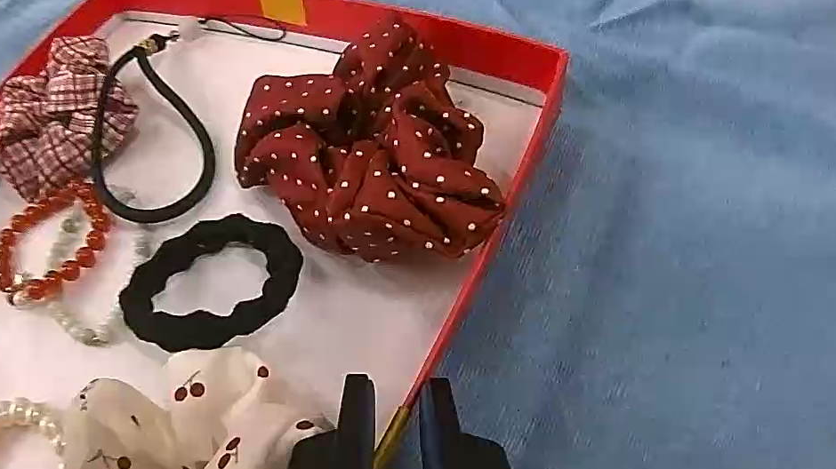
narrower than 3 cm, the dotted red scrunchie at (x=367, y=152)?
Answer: nope
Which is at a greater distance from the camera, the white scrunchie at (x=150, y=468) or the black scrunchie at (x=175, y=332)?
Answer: Farther: the black scrunchie
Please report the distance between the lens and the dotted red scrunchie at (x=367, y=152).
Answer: I'd say 15.0 cm.
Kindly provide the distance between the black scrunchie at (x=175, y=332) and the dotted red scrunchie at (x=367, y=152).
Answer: Estimated: 7.9 cm.
